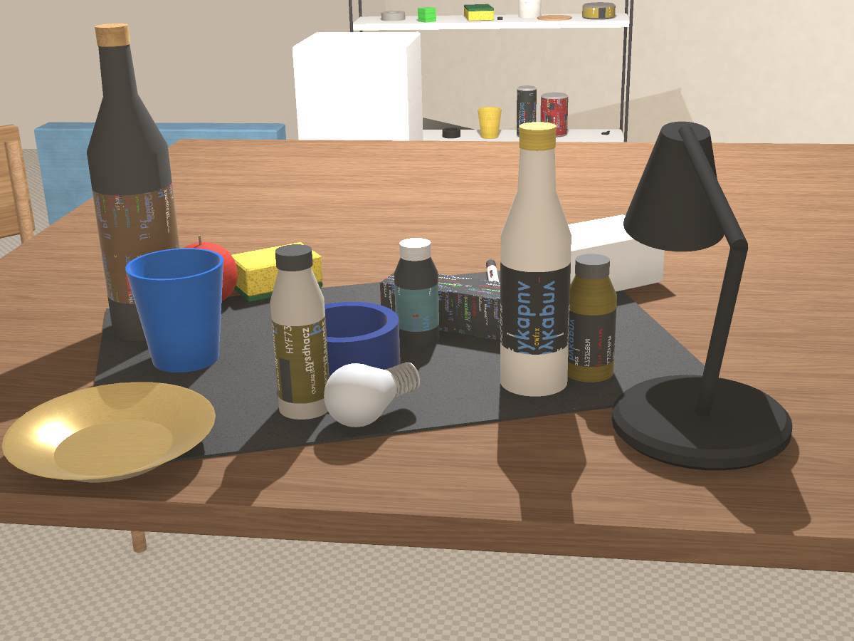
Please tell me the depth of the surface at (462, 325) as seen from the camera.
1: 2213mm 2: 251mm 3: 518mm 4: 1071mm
4
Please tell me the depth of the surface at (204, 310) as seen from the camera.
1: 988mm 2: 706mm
1
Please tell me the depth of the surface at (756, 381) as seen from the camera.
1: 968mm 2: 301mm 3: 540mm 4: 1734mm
1
